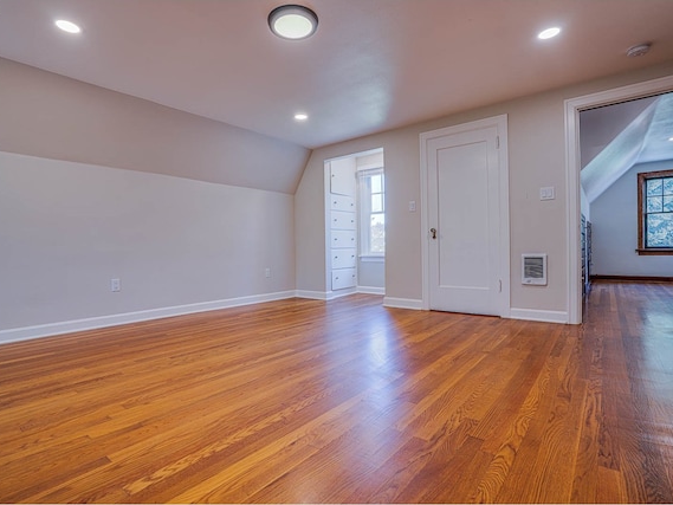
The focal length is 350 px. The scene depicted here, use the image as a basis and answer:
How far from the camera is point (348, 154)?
475 centimetres

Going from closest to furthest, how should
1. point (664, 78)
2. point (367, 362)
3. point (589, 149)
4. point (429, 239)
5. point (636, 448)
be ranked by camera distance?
point (636, 448) < point (367, 362) < point (664, 78) < point (429, 239) < point (589, 149)

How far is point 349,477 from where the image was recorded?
109cm

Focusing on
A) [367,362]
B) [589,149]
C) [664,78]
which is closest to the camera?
[367,362]

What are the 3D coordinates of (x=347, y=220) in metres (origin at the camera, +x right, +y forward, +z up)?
(0.16, 5.62, 0.52)

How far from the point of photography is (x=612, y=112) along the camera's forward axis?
148 inches

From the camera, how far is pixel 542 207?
3393mm

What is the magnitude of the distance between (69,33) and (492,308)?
13.7 ft

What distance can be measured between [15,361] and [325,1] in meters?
3.08

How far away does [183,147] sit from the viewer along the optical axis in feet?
12.5

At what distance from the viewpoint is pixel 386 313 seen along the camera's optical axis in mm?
3889

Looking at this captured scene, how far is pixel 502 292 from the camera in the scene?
3615mm

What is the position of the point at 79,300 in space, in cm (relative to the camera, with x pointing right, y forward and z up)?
(-247, 322, -47)

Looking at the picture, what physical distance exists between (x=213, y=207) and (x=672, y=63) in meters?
4.61

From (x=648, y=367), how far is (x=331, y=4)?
2.82 m

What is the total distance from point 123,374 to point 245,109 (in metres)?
2.69

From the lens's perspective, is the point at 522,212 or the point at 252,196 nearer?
the point at 522,212

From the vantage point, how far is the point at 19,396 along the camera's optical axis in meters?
1.72

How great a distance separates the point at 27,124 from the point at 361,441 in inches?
139

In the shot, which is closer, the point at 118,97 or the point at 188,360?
the point at 188,360

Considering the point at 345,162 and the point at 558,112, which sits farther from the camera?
the point at 345,162

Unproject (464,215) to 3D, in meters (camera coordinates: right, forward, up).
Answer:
(1.39, 3.84, 0.40)

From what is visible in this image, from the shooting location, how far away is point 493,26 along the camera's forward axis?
2271 mm
